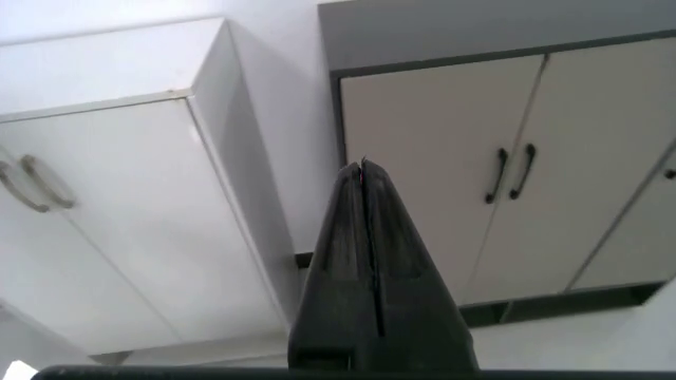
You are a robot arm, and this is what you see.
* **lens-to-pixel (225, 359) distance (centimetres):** 104.7
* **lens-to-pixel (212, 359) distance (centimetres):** 104.3
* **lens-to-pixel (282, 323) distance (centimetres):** 105.1
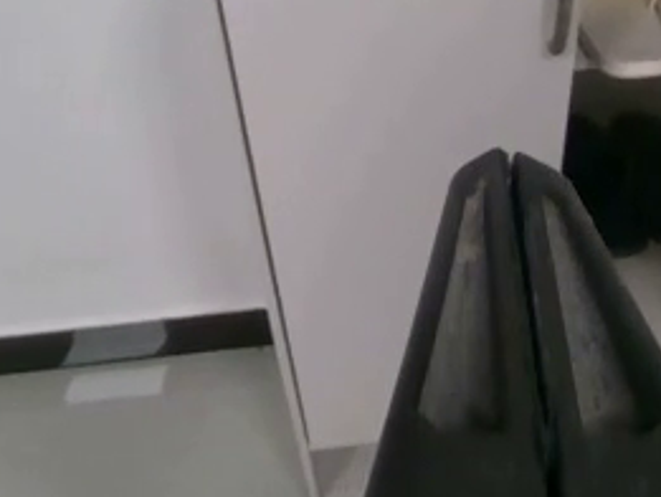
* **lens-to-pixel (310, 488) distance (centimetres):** 101.3
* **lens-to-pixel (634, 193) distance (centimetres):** 84.9
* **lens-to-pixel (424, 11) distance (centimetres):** 58.6
